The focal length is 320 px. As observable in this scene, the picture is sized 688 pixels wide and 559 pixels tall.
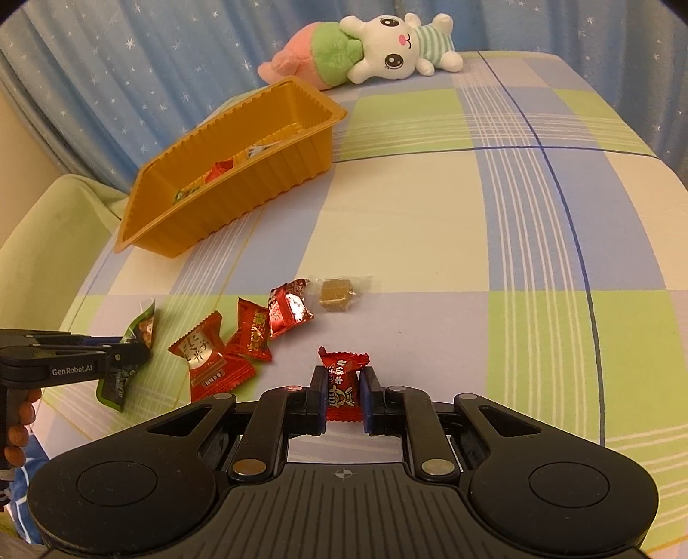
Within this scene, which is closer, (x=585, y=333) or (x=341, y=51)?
(x=585, y=333)

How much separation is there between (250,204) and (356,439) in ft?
0.842

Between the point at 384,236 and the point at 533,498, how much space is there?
227mm

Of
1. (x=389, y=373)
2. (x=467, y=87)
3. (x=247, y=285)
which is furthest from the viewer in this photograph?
(x=467, y=87)

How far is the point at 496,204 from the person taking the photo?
23.7 cm

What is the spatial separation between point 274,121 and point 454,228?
1.065ft

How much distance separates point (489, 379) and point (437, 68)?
1.722ft

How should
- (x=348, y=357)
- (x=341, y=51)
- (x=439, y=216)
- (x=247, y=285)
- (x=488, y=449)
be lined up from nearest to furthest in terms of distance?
(x=488, y=449) < (x=348, y=357) < (x=439, y=216) < (x=247, y=285) < (x=341, y=51)

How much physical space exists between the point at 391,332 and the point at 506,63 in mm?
540

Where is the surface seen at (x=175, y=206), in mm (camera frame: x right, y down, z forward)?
(-159, -87, 268)

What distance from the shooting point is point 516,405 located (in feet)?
0.504

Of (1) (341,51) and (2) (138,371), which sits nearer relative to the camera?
(2) (138,371)

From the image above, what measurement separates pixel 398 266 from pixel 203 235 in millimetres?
223

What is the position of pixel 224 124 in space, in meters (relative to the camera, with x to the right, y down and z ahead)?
(-0.171, -0.249, 0.392)

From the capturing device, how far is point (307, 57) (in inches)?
16.10

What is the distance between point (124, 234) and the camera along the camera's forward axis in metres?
0.289

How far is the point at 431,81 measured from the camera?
1.334ft

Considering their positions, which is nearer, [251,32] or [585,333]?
[585,333]

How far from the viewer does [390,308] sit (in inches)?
8.48

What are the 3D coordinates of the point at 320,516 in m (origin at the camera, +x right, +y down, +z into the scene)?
(-0.004, 0.036, 0.045)

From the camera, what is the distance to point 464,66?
1.378 ft

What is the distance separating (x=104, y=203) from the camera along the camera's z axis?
1.056 m

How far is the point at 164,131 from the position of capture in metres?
0.850
